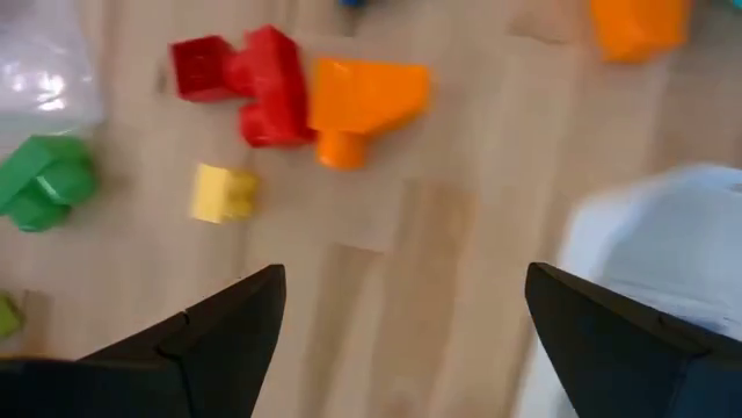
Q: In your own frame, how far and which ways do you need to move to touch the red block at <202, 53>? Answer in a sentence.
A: Head 11.3 cm left, 6.8 cm up and 14.5 cm forward.
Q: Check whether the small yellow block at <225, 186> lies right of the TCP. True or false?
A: false
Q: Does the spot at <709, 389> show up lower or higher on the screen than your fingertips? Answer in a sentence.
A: In the photo, the spot at <709, 389> appears lower than the fingertips.
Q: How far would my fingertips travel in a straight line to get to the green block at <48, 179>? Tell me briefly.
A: Something like 25.4 cm.
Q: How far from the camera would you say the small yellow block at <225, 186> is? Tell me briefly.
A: About 21.8 cm from the camera.
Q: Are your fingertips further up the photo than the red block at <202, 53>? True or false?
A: False.
